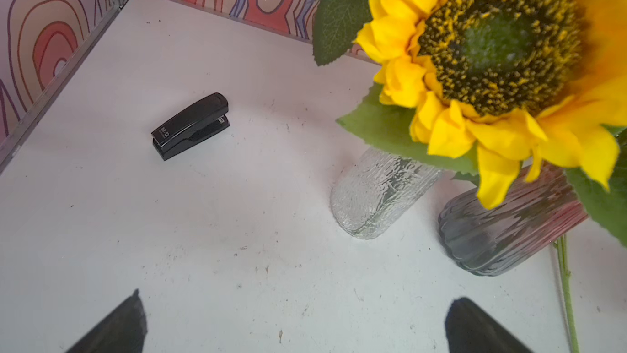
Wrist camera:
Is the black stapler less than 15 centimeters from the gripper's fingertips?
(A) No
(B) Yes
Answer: (A) No
